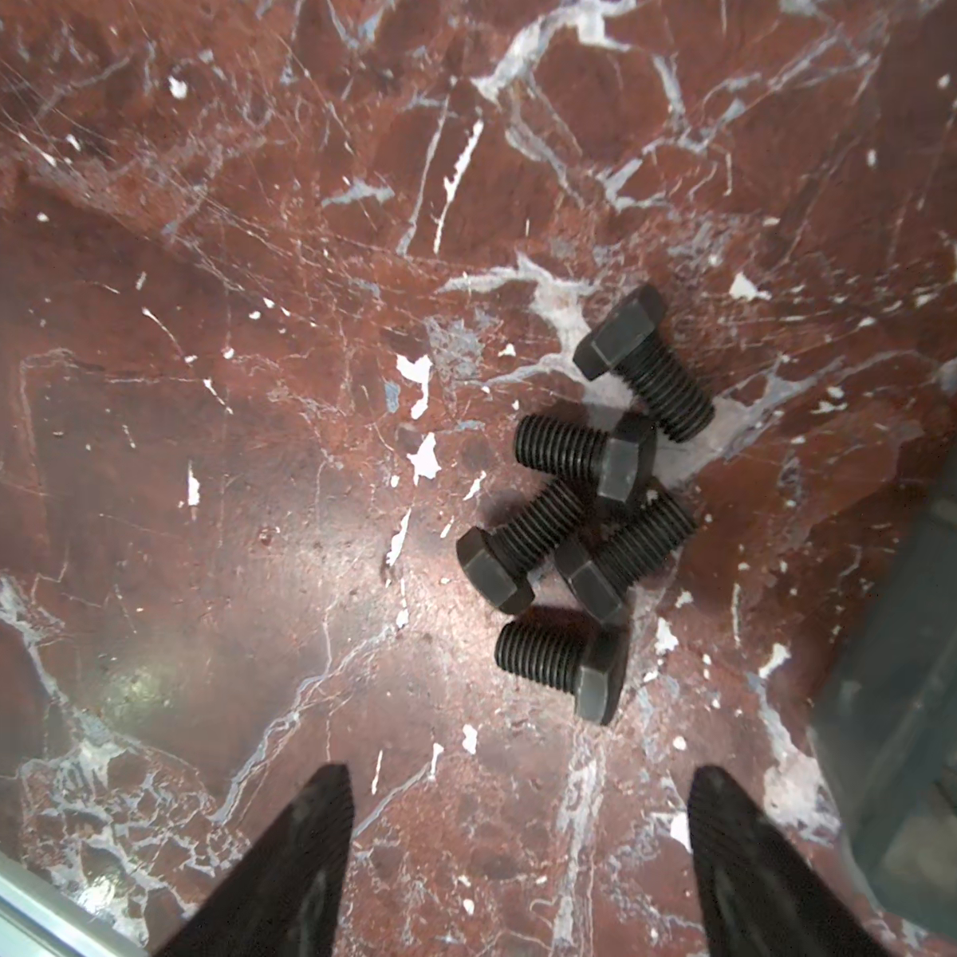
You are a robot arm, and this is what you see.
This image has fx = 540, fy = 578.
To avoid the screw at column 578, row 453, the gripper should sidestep left.
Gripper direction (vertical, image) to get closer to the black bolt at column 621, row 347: up.
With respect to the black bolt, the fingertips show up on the left side of the frame.
